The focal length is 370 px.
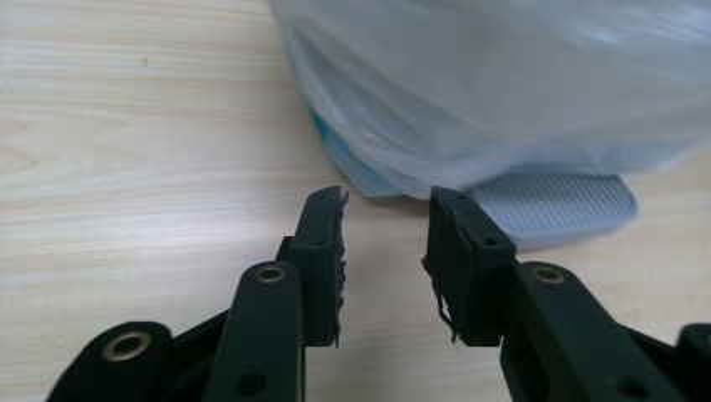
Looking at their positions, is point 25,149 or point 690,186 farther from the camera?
point 690,186

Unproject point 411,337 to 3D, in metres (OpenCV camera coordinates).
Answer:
(0.021, 0.051, 0.136)

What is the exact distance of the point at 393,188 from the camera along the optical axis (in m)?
0.144

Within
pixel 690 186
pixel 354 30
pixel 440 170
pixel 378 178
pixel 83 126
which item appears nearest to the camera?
pixel 354 30

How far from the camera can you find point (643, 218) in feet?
0.616

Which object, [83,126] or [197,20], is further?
[197,20]

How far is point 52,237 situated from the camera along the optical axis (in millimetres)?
137

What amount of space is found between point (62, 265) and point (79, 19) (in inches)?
6.16

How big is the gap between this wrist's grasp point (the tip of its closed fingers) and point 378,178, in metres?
0.036

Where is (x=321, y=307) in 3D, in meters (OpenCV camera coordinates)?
(-0.007, 0.023, 0.078)

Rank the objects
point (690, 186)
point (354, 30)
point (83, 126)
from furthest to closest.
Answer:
1. point (690, 186)
2. point (83, 126)
3. point (354, 30)

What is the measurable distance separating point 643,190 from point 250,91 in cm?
22.1

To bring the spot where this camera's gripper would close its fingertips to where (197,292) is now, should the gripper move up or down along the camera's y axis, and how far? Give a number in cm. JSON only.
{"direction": "down", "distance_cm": 2.6}

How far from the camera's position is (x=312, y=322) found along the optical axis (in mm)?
78

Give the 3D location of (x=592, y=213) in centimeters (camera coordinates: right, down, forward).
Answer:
(9.8, 0.5, 14.9)

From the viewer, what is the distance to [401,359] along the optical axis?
132 millimetres

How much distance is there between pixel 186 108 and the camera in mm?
182

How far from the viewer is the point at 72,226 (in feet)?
0.459

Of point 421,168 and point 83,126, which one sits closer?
point 421,168

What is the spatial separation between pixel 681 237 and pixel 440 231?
0.169 metres

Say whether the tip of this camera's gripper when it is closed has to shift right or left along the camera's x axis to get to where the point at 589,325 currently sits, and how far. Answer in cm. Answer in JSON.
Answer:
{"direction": "right", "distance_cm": 2.7}

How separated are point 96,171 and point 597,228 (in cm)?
21.0

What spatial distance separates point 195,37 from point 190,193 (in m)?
0.111

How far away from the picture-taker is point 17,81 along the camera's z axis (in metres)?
0.175

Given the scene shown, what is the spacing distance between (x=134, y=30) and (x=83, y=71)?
4.1 cm

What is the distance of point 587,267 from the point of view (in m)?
0.165

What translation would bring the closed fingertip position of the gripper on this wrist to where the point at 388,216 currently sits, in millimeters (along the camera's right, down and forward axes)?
(5, 0, 51)
